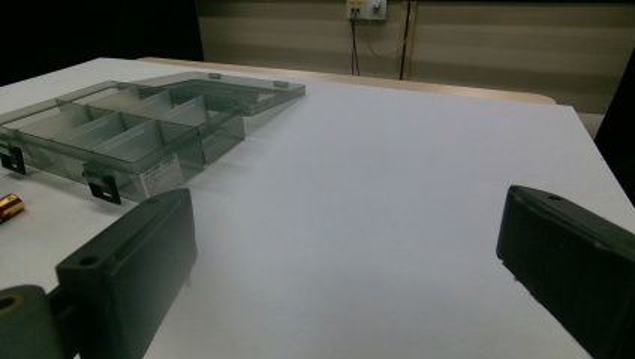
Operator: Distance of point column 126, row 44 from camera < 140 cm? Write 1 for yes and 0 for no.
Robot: 1
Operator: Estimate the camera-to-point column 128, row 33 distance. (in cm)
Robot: 110.4 cm
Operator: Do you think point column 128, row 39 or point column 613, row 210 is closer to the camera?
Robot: point column 613, row 210
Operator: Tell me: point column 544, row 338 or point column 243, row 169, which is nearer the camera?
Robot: point column 544, row 338
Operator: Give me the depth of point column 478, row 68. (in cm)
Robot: 141.6 cm
